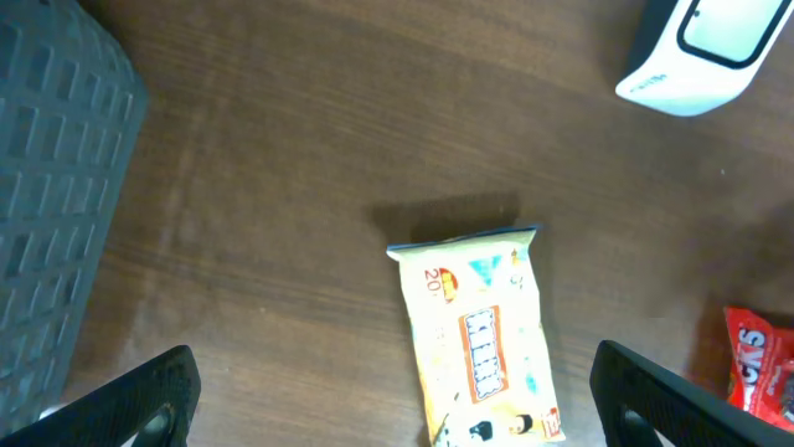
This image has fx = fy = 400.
**What about the packet at 467,278, within 30 cm of the jaw tips? (Y/N)**
Y

**How far must the end effector travel sideways and vertically to aim directly at the dark grid-walled bin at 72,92?**
19.6 cm left / 3.8 cm up

**What lateral offset separates the white scanner from the gripper's fingertips?**
25.4 cm right

**Distance from the jaw tips to the white scanner along the approach axis?**
29.4 cm

**The dark grid-walled bin — depth?**
24.0 cm

